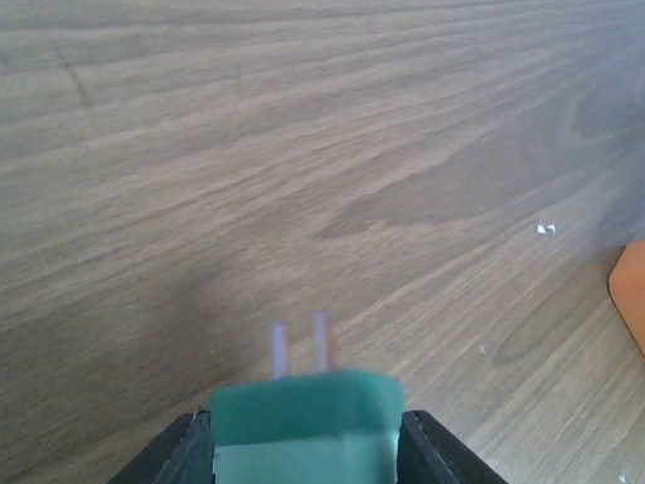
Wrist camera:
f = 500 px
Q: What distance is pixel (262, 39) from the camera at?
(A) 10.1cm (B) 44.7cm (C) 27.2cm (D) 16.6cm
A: (D) 16.6cm
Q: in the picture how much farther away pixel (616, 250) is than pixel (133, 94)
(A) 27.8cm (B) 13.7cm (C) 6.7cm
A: (B) 13.7cm
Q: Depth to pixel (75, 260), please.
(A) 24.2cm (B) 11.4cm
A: (B) 11.4cm
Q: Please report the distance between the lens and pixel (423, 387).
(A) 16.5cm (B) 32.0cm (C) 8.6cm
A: (A) 16.5cm
